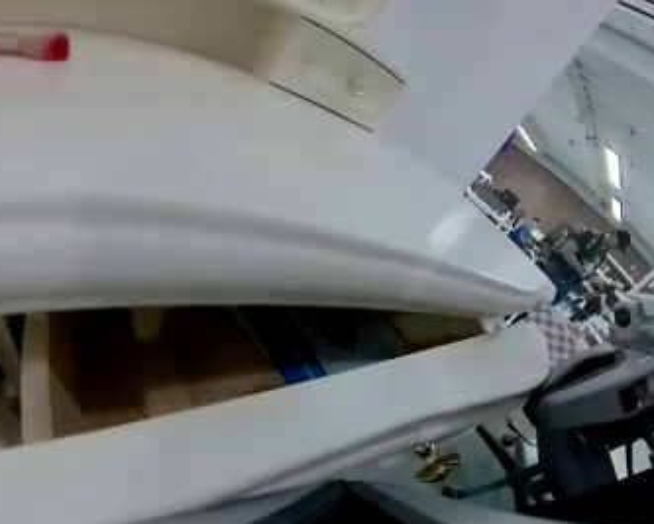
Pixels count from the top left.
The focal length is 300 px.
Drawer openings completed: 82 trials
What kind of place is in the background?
It is a large indoor workspace with a high white ceiling and bright lights.
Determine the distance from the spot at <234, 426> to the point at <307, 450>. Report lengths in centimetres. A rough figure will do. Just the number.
3
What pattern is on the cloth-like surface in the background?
It has a checkered pattern.
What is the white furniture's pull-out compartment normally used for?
Storing small items
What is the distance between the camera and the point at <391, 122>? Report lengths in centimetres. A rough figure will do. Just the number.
58
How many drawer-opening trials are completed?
82 trials
